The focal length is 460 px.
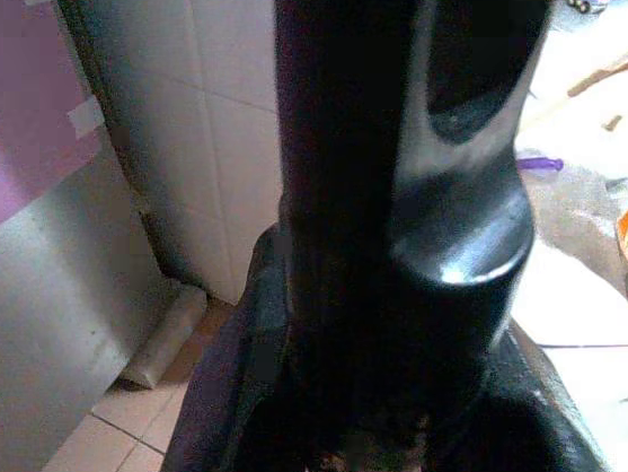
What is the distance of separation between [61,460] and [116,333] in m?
0.242

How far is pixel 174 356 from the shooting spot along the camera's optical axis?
2.849 feet

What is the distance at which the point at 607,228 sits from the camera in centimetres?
115.4

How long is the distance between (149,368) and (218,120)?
463mm

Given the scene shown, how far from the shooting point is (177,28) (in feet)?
1.791

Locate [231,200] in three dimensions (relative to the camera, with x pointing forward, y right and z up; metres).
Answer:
(0.722, -0.128, 0.056)

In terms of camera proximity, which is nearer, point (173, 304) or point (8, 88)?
point (8, 88)

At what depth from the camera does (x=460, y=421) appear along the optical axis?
60 millimetres

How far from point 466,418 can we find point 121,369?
825 millimetres

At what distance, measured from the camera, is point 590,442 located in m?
0.054

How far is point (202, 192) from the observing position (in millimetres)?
751

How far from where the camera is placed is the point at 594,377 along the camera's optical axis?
873 millimetres

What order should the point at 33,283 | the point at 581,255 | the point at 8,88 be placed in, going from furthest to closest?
the point at 581,255
the point at 33,283
the point at 8,88

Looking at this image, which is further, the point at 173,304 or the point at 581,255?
the point at 581,255

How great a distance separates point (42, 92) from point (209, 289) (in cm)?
56.5

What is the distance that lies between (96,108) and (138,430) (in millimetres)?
548

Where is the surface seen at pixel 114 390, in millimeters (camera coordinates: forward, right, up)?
(847, -362, -280)

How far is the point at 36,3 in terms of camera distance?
453mm

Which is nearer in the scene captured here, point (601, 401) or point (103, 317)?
point (103, 317)

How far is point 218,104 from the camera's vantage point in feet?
1.956

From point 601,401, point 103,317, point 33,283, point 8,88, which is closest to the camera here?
point 8,88

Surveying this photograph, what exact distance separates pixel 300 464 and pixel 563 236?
1236 millimetres

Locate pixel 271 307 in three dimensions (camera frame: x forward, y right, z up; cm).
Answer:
(6.7, -0.6, -1.0)
